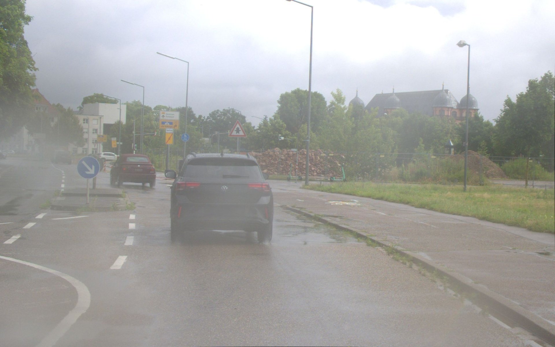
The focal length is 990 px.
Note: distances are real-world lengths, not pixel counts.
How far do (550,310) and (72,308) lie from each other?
15.8 ft

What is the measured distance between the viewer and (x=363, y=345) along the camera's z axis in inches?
323

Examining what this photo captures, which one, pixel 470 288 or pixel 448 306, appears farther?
pixel 470 288

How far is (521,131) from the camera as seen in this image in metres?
53.9

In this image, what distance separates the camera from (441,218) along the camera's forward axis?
2451cm

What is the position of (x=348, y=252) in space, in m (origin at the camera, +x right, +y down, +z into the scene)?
(1.20, 1.34, 16.27)

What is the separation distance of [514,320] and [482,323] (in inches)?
14.2

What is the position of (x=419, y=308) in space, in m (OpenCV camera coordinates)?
(1.48, 1.42, 10.18)

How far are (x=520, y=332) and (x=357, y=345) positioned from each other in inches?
75.9

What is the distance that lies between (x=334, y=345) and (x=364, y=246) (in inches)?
364

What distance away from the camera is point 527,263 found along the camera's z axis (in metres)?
14.4

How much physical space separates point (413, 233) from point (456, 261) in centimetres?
528

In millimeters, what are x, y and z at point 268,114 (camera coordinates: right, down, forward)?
(-293, -2382, 43244)

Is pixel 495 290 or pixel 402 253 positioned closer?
pixel 495 290

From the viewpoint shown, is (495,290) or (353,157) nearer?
(495,290)

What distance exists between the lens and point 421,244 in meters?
17.7

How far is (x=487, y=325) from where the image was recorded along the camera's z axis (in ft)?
30.7

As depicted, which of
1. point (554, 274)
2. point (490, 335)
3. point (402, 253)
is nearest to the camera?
point (490, 335)

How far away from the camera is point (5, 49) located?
184ft

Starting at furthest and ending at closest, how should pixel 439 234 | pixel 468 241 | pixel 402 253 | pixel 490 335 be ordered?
pixel 439 234, pixel 468 241, pixel 402 253, pixel 490 335

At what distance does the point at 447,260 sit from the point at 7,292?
21.6 ft

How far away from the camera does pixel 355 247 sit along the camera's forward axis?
687 inches

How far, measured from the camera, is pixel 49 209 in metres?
25.9
